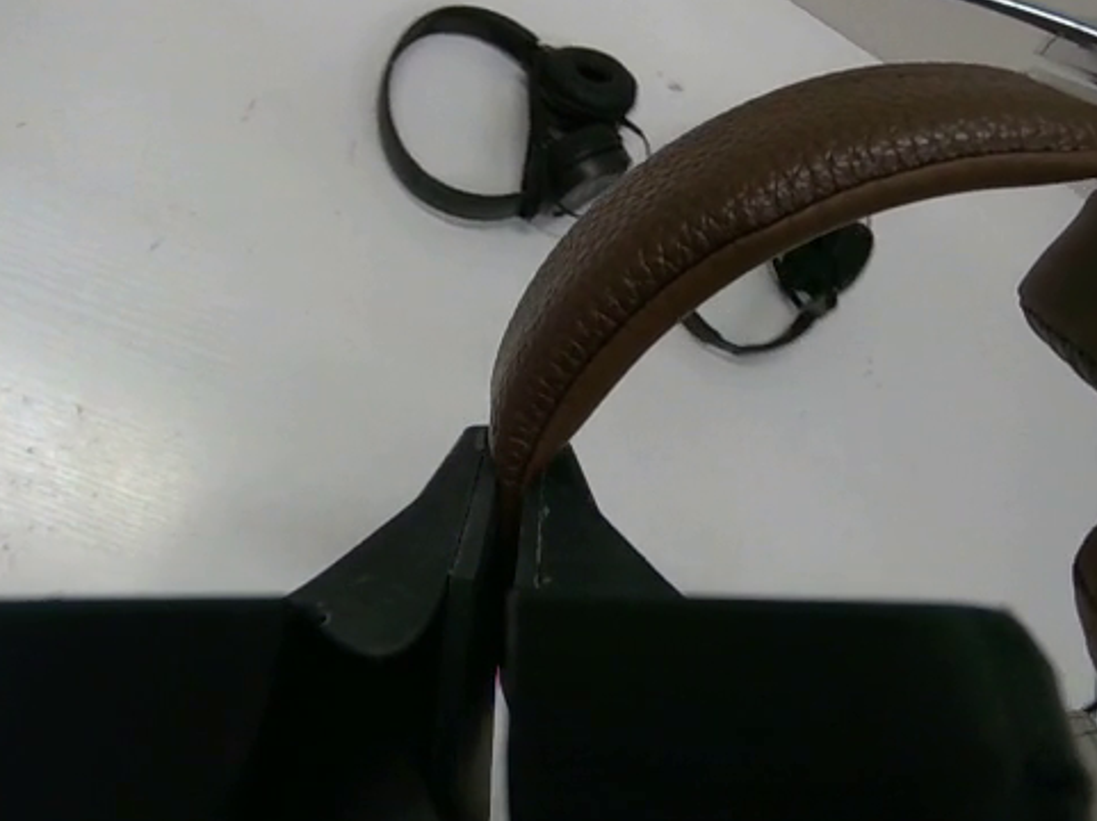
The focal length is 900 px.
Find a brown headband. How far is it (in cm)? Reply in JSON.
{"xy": [815, 156], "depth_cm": 9.5}
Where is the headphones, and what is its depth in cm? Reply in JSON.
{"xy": [582, 87], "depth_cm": 57.9}
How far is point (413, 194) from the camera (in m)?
0.568
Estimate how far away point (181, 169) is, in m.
0.506
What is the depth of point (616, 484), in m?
0.589
